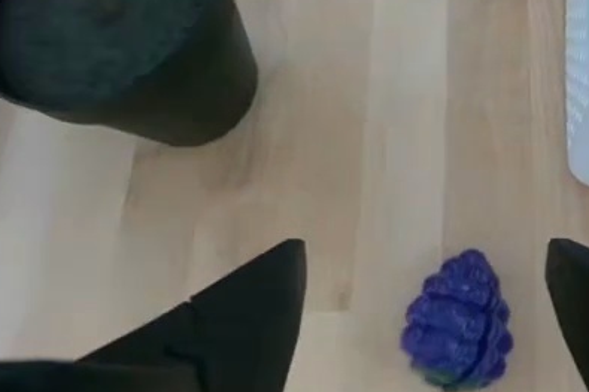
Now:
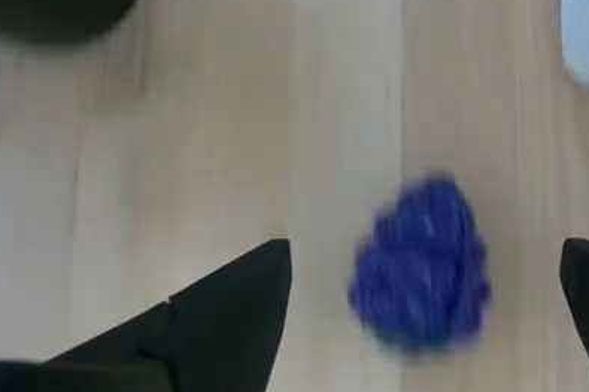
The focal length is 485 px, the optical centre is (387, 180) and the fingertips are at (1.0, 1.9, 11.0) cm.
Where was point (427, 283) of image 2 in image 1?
[464, 330]
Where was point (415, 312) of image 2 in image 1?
[453, 355]
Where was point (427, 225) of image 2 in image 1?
[463, 285]
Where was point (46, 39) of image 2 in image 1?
[176, 139]
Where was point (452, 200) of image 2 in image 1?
[482, 266]
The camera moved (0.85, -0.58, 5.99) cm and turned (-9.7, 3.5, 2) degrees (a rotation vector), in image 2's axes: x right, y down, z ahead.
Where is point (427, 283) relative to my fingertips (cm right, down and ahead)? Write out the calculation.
Match in image 1: (464, 330)
Lens distortion: small
Without the rotation = (464, 330) rotated by (9.7, -3.5, -2) degrees = (435, 241)
Parallax in y = 241 - 283 = -42 px
Pixels from centre = 241 - 180 = 61 px
Depth = (focal length * move down - pixels from centre * move ahead) / parallax = (485 * (-0.58) - 61 * 5.99) / (-42) = (-281.3 - 365.39) / (-42) = -646.69 / (-42) = 15.4 cm
Right of the camera = (x - centre x) * depth / focal length = (427 - 387) * 15.4 / 485 = 1.3 cm
Down from the camera = (y - centre y) * depth / focal length = (283 - 180) * 15.4 / 485 = 3.3 cm
Offset = (right, down, depth) - fingertips = (1.3, 3.3, 15.4) - (1.0, 1.9, 11.0) = (0.3, 1.4, 4.4) cm
Would the fingertips close on that exact spot? no
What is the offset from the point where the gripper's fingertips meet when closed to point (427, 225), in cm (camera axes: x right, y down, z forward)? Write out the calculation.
Match in image 1: (463, 285)
Lens distortion: small
Without the rotation = (463, 285) rotated by (9.7, -3.5, -2) degrees = (434, 199)
Parallax in y = 199 - 225 = -26 px
Pixels from centre = 199 - 180 = 19 px
Depth = (focal length * move down - pixels from centre * move ahead) / parallax = (485 * (-0.58) - 19 * 5.99) / (-26) = (-281.3 - 113.81) / (-26) = -395.11 / (-26) = 15.2 cm
Right of the camera = (x - centre x) * depth / focal length = (427 - 387) * 15.2 / 485 = 1.3 cm
Down from the camera = (y - centre y) * depth / focal length = (225 - 180) * 15.2 / 485 = 1.4 cm
Offset = (right, down, depth) - fingertips = (1.3, 1.4, 15.2) - (1.0, 1.9, 11.0) = (0.3, -0.5, 4.2) cm
Would the fingertips close on that exact spot? no
